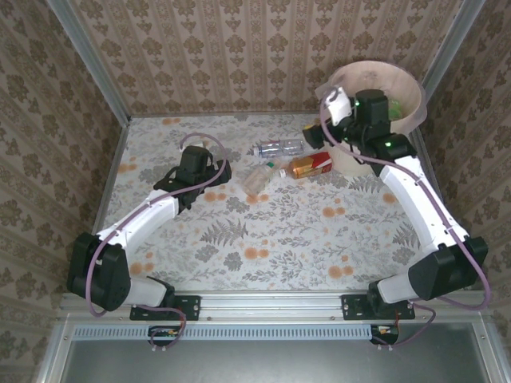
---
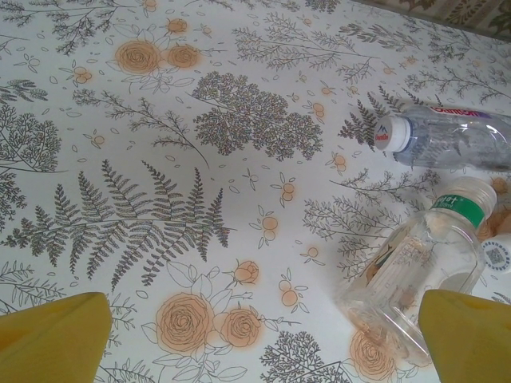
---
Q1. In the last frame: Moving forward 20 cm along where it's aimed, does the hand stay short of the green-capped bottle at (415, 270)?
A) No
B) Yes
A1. A) No

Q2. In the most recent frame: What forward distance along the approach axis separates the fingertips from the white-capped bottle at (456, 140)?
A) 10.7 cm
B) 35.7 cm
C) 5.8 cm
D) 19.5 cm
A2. D) 19.5 cm

